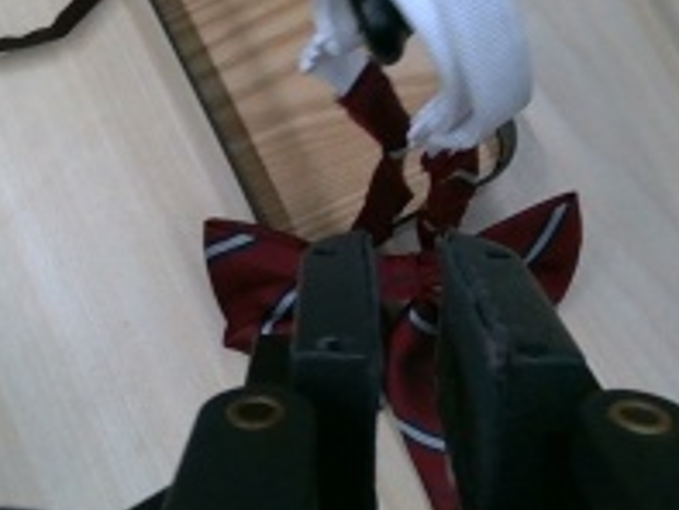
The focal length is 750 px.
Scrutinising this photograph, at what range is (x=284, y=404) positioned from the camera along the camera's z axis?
0.07m

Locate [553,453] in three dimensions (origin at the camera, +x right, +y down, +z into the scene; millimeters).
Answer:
(21, 20, 76)

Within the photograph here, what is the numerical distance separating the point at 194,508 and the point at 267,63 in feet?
0.84

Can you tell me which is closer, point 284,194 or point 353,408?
point 353,408

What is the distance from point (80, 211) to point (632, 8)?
23.8 cm

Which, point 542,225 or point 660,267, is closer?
point 542,225

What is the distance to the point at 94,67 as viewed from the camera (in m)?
0.31

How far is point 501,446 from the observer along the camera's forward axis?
7.6cm

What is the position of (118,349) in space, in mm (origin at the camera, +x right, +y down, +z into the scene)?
(-87, 37, 294)

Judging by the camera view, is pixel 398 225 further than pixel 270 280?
Yes

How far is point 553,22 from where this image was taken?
30.2cm

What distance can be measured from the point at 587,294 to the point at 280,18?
16.2 cm

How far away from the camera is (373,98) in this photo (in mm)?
175

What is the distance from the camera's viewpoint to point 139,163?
301 mm

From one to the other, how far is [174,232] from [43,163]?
62 mm

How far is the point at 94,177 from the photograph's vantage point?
30.1 cm

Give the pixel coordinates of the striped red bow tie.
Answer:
(394, 291)

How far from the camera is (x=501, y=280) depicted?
91 millimetres
